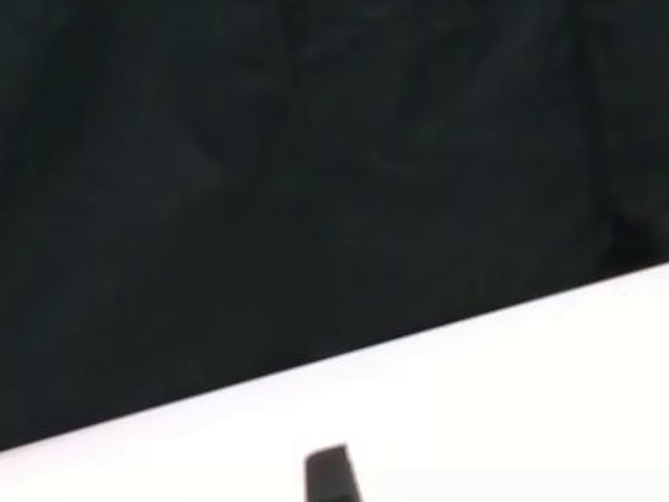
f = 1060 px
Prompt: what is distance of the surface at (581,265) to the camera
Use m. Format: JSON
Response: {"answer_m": 0.640}

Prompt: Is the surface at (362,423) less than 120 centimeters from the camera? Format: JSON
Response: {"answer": true}

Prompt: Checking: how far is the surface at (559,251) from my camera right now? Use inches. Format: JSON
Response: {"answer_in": 24.9}

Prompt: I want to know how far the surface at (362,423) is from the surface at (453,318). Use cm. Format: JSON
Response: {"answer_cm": 13.0}

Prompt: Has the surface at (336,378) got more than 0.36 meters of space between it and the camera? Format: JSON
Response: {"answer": true}

